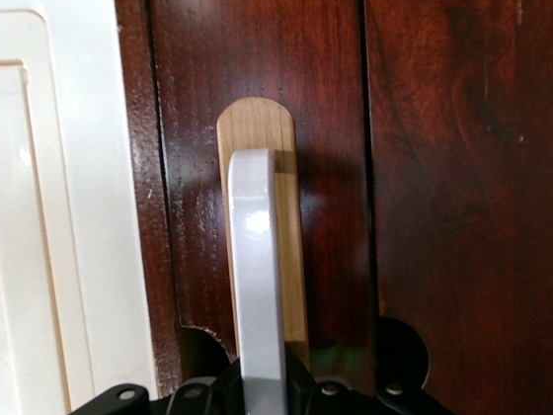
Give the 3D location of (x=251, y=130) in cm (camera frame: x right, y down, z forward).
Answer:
(-0.9, -2.9, 14.5)

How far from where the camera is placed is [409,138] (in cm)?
14.4

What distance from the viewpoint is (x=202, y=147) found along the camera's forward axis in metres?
0.15

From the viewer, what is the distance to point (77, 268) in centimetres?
16.5

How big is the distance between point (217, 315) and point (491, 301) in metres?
0.11

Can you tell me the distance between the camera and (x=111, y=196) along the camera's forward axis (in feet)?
0.52

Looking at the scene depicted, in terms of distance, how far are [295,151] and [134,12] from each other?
81 millimetres

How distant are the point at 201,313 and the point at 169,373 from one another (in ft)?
0.10

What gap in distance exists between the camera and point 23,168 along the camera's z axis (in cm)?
16.2

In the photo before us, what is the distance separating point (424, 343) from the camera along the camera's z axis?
0.15 m

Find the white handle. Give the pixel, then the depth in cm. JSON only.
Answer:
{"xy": [258, 291], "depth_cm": 11.7}

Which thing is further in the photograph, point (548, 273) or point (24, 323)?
point (24, 323)

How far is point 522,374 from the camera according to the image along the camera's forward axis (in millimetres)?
151

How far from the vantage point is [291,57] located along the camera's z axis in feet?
0.47

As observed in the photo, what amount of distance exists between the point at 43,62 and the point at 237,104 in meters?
0.08

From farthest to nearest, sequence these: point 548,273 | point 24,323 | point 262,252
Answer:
point 24,323 → point 548,273 → point 262,252

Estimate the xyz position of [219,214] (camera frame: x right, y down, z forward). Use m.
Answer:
(-0.023, 0.003, 0.155)

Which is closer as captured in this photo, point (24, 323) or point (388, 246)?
point (388, 246)
